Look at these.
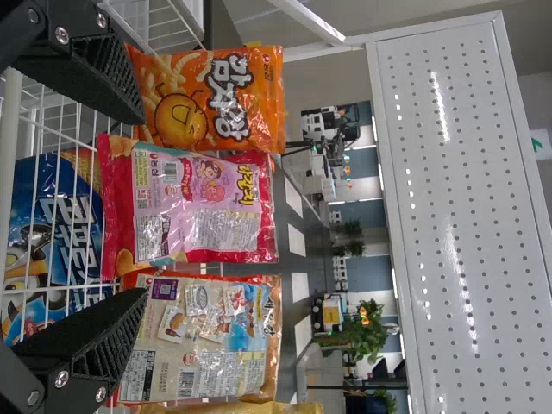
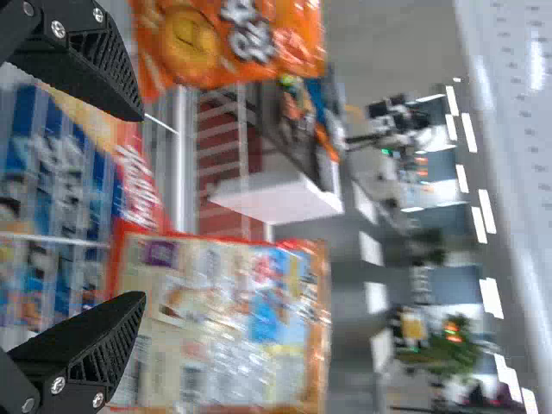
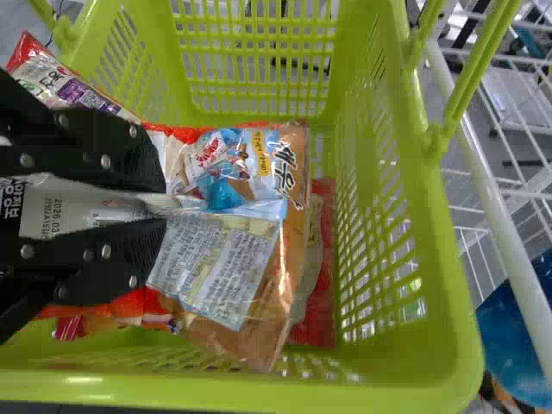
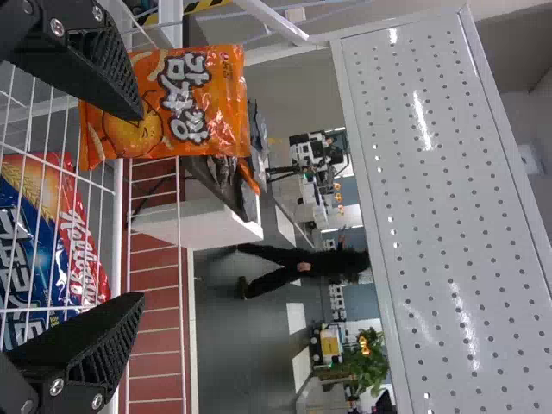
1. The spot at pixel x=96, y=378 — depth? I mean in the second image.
11.3 centimetres
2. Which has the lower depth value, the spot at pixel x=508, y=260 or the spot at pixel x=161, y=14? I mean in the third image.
The spot at pixel x=508, y=260
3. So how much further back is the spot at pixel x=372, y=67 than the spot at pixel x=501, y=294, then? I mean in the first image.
8.5 centimetres
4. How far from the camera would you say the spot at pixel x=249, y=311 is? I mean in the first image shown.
45.7 centimetres
